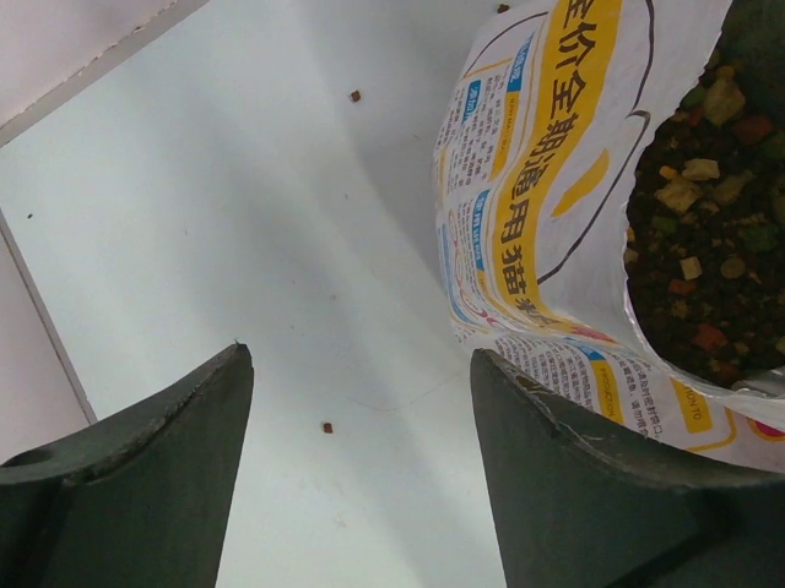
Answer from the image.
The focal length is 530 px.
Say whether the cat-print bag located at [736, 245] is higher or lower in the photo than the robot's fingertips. higher
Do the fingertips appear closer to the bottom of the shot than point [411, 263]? yes
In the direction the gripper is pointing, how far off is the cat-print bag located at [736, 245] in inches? 4.7
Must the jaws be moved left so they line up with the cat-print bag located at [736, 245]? no
